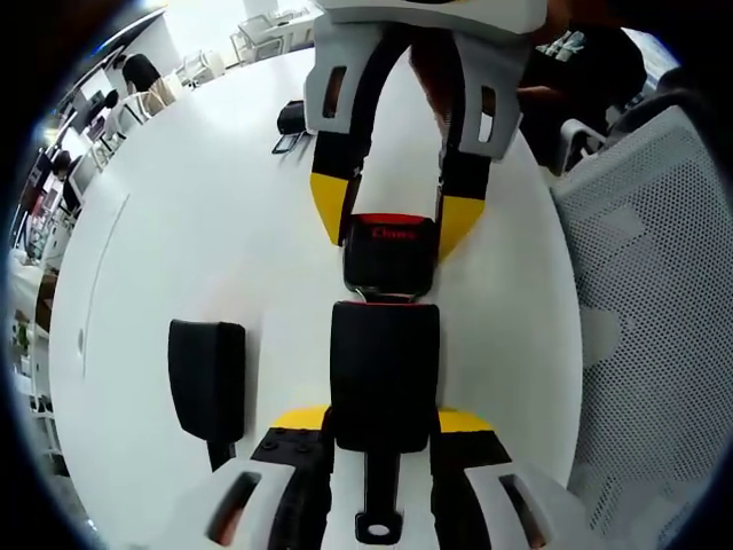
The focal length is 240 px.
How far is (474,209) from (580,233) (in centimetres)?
13.7

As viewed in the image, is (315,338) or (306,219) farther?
(306,219)

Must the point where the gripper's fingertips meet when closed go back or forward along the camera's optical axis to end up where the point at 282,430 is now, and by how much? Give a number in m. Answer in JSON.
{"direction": "back", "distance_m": 0.043}

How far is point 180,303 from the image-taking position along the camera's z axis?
0.471 ft

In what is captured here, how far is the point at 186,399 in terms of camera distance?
97mm

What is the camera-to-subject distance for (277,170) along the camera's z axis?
175 millimetres

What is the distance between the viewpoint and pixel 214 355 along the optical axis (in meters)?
0.104

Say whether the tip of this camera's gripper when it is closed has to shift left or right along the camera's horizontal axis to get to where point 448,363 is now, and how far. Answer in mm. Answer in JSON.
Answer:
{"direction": "right", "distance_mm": 36}

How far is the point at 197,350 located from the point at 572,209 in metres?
0.299

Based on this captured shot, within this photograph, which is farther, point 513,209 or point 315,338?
point 513,209

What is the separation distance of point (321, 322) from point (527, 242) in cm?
14.9

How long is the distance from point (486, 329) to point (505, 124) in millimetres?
111

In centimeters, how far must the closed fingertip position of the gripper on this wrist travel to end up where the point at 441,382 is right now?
3.4

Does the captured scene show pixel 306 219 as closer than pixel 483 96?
No

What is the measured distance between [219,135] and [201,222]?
0.147 m

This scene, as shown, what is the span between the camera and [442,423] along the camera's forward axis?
0.082 meters

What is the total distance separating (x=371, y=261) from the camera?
124 mm

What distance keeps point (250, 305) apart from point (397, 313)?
0.097 metres

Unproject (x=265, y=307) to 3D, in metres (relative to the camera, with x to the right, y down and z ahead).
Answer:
(-0.070, 0.010, 0.140)

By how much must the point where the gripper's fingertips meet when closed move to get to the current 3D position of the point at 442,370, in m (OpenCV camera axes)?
(0.032, -0.015, 0.010)

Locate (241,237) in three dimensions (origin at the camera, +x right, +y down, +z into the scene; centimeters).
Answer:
(-10.1, -4.0, 15.6)

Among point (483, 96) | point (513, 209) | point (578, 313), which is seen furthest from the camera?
point (513, 209)

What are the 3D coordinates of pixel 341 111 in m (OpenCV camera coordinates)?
(-0.016, -0.081, 0.086)

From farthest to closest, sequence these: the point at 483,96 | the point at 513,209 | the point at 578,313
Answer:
the point at 513,209 > the point at 578,313 > the point at 483,96

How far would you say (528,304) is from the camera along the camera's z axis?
0.134m

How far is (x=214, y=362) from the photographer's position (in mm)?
103

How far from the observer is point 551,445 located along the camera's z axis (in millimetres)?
105
